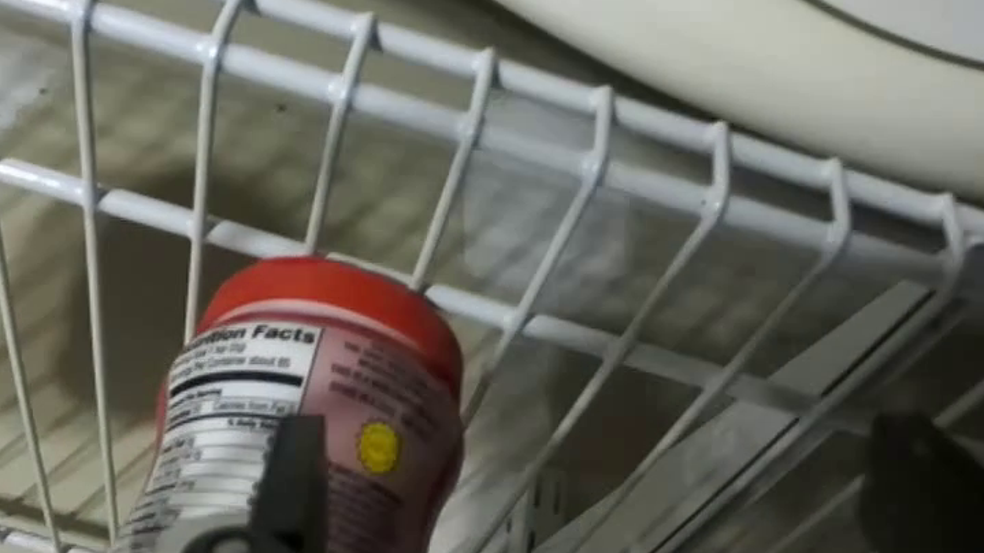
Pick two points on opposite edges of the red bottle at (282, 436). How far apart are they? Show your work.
Actual size ≈ 6.5 cm
Opposite edges: (159, 401), (451, 486)
Size in pixels = sqrt((451 - 159)^2 + (486 - 401)^2) = 304 px
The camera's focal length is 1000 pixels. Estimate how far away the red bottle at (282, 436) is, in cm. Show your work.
Depth = focal length * actual size / size in pixels = 1000 * 6.5 / 304 = 21.4 cm
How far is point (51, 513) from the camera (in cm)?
38.9
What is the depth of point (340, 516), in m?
0.188
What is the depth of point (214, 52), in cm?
18.8
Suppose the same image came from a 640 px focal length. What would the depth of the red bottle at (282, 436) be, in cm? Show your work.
Depth = focal length * actual size / size in pixels = 640 * 6.5 / 304 = 13.7 cm
